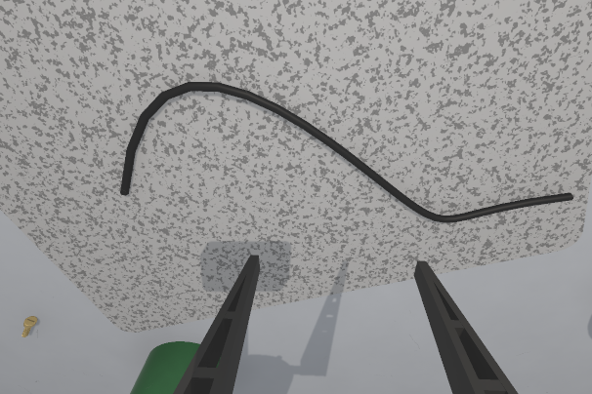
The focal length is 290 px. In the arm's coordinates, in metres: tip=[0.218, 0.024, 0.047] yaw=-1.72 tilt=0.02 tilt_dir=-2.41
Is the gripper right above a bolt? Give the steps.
Bolt: pixel (27, 325)
Going straight down, the gripper lands at: (329, 171)
Error right in the picture: about -0.281 m
Error up in the picture: about -0.172 m
Picture right, in the arm's axes = (cos(yaw), sin(yaw)) = (cos(-1.72), sin(-1.72)) = (-0.149, -0.989)
Picture up, in the arm's axes = (-sin(yaw), cos(yaw)) = (0.989, -0.149)
Move = error right * picture right + error up * picture up = -0.281 * (-0.149, -0.989) + (-0.172) * (0.989, -0.149) = (-0.128, 0.304) m
New position = tip + move = (0.218, 0.024) + (-0.128, 0.304) = (0.090, 0.328) m
Distance to move = sqrt((-0.128)^2 + 0.304^2) = 0.330 m
Lined up (within 0.02 m)? 0.330 >= 0.02, so no
